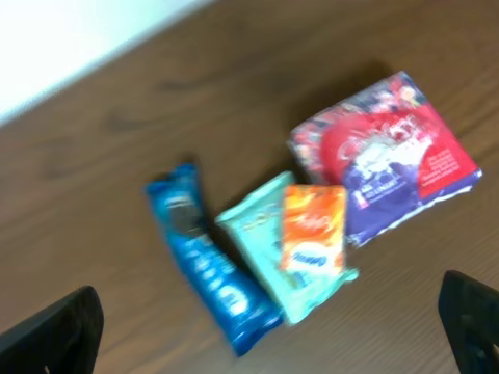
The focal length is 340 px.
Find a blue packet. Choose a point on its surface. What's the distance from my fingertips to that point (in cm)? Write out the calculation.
Where the fingertips would meet: pixel (260, 309), depth ~ 9.5 cm
Blue packet: pixel (246, 313), depth ~ 31.4 cm
Ahead = object depth - fingertip depth = 31.4 - 9.5 = 21.9 cm
Right of the fingertips ~ -1.3 cm
Down from the fingertips ~ 8.4 cm
Total distance = sqrt(ahead**2 + right**2 + down**2) = sqrt(21.9**2 + (-1.3)**2 + 8.4**2) = 23.5 cm
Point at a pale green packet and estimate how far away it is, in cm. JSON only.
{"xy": [299, 290], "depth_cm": 31.1}
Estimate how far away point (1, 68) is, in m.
0.350
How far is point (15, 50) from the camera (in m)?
0.340
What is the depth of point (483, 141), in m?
0.352
